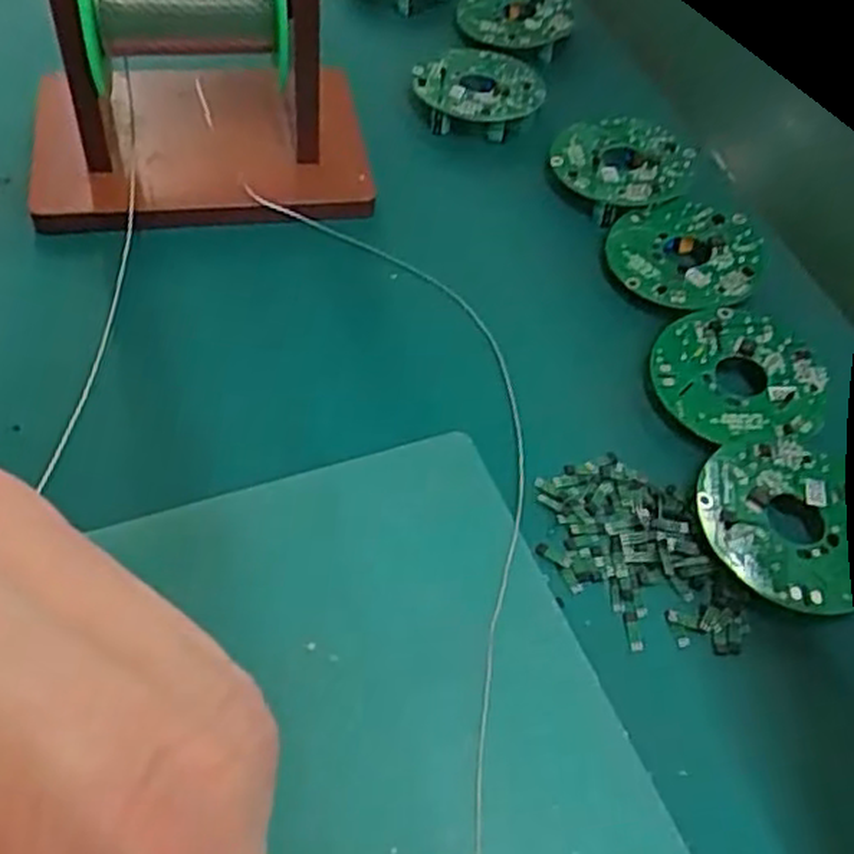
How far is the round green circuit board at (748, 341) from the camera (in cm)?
32.3
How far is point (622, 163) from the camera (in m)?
0.394
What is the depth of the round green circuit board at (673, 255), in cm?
36.1
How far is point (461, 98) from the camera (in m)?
0.424
